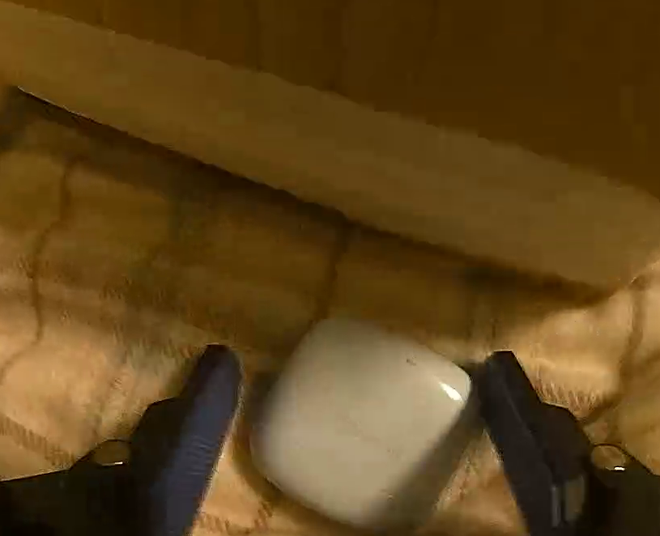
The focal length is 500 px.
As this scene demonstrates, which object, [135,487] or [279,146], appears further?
[279,146]

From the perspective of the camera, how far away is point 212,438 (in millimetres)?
98

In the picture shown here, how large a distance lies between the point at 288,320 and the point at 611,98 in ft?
0.32

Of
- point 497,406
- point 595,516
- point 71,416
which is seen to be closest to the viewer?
point 595,516

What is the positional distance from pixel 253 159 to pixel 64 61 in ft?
0.19

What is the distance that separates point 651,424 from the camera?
9.7 centimetres

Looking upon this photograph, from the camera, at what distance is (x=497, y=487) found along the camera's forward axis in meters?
0.11

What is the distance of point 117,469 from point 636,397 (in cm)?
11.9

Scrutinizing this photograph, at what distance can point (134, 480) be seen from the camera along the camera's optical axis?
2.92 inches

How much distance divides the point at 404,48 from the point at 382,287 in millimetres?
78

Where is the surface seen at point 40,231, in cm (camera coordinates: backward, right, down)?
(-14.7, -9.7, -1.0)

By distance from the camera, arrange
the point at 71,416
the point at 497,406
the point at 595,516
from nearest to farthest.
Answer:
the point at 595,516 → the point at 497,406 → the point at 71,416

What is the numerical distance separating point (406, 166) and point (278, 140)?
0.03 metres

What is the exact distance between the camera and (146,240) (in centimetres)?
14.3

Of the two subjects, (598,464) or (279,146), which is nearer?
(598,464)

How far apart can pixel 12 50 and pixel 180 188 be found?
7.0 cm

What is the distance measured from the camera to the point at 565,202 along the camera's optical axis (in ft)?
0.28

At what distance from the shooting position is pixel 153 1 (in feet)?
0.25

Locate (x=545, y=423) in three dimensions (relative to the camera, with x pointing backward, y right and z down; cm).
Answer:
(-8.6, 4.0, 3.0)

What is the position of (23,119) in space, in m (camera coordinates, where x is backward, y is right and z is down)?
(-0.156, -0.115, -0.053)

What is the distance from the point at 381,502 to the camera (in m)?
0.11

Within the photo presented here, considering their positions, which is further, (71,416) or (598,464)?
(71,416)

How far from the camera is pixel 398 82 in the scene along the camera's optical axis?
7.5 cm
